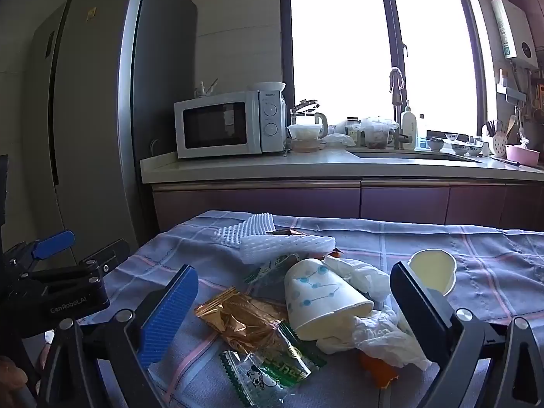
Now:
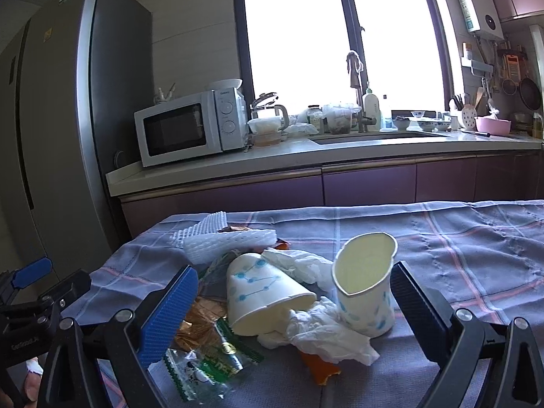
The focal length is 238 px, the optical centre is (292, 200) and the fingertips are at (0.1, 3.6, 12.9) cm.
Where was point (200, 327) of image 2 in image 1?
[259, 329]
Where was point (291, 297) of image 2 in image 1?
[356, 304]
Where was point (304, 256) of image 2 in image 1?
[362, 266]
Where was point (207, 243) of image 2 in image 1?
[266, 244]
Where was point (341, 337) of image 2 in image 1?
[408, 343]
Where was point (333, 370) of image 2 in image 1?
[394, 374]
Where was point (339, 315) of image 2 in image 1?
[398, 323]
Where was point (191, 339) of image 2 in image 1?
[246, 341]
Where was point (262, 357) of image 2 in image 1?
[324, 362]
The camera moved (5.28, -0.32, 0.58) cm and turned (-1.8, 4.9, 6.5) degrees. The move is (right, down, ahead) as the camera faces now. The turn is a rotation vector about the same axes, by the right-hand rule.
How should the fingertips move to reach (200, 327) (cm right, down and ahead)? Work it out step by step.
Same point in image 1: (259, 329)
Lens distortion: too large to triangulate
Depth by eye ≈ 19.2 cm
Right of the camera ≈ -8.8 cm
Down from the camera ≈ 12.0 cm
Offset = (right, down, depth) − fingertips = (-8.8, 12.0, 19.2) − (0.1, 3.6, 12.9) = (-8.9, 8.4, 6.3) cm
Would the fingertips close on that exact spot? no
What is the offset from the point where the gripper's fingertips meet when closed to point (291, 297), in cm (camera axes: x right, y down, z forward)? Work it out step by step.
Same point in image 1: (356, 304)
Lens distortion: too large to triangulate
Depth by eye ≈ 20.3 cm
Right of the camera ≈ -0.1 cm
Down from the camera ≈ 8.7 cm
Offset = (right, down, depth) − fingertips = (-0.1, 8.7, 20.3) − (0.1, 3.6, 12.9) = (-0.2, 5.1, 7.4) cm
Would the fingertips close on that exact spot? no
